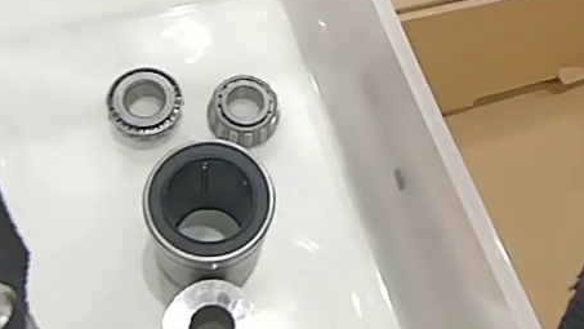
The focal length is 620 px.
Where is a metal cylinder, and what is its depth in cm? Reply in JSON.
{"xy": [210, 200], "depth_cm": 27.5}
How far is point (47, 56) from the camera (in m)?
0.340
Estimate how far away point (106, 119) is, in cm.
32.8
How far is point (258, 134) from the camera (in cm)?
32.6
